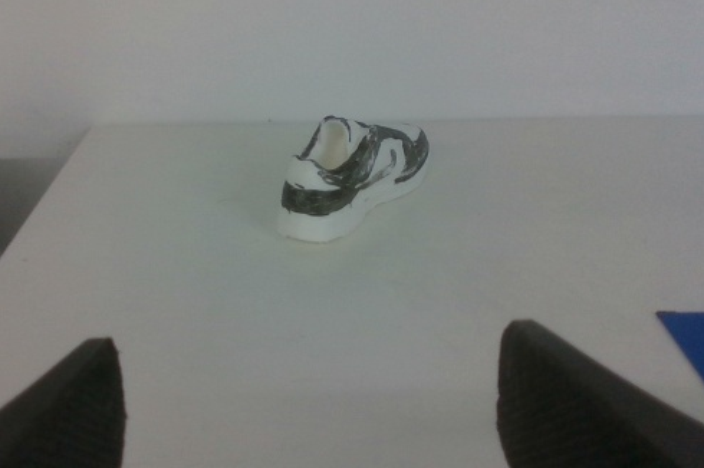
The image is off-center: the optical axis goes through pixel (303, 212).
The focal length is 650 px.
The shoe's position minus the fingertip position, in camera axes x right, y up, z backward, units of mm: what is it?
(28, 52, -320)

